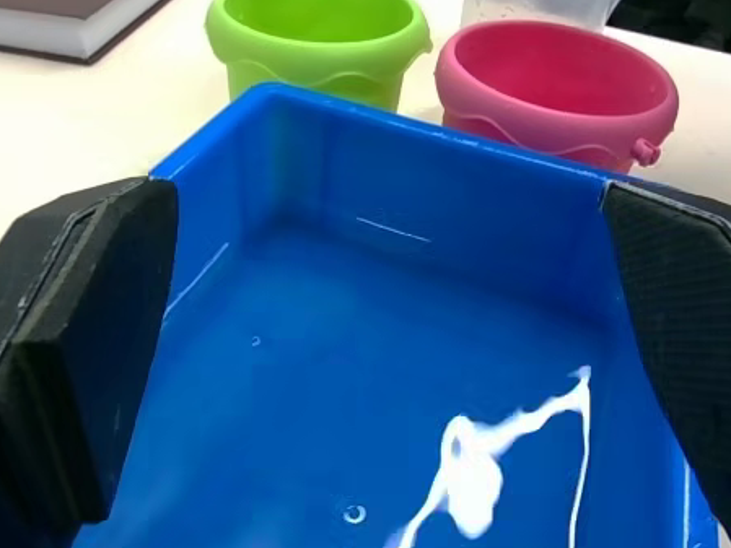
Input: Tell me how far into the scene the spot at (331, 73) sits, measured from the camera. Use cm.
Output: 28.3
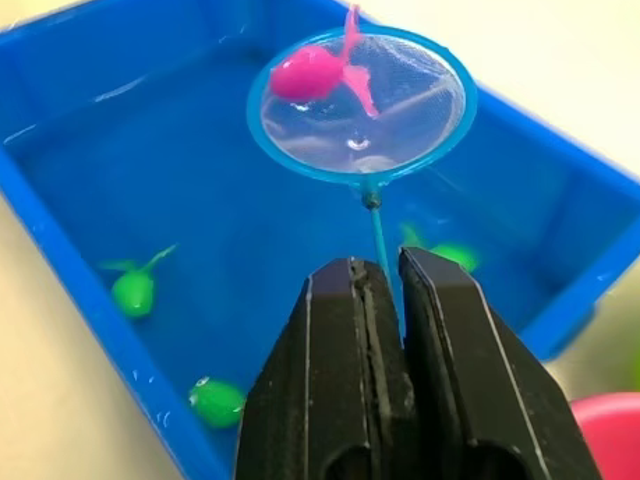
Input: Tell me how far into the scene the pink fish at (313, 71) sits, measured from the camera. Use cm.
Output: 18.5
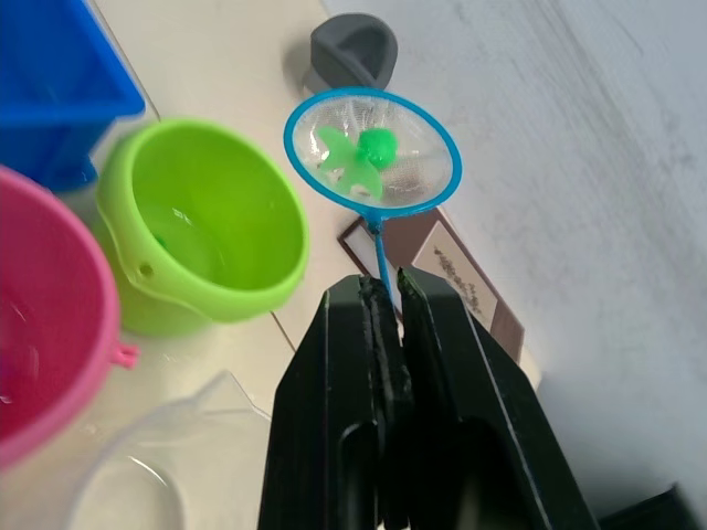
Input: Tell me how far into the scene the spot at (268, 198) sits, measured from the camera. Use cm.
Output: 28.8
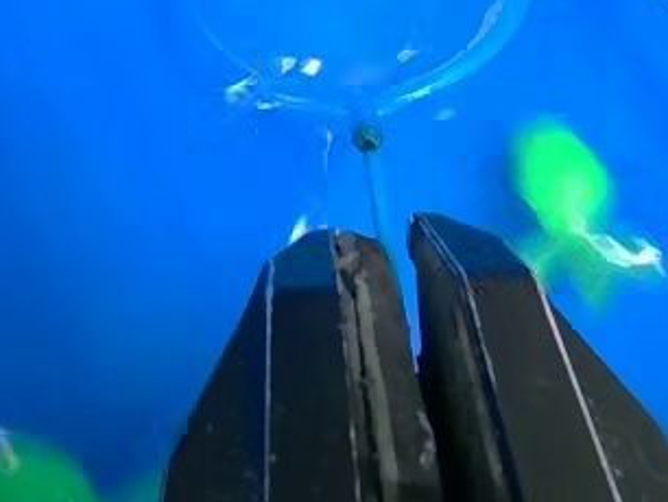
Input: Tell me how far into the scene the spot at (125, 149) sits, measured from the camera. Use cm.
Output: 15.1
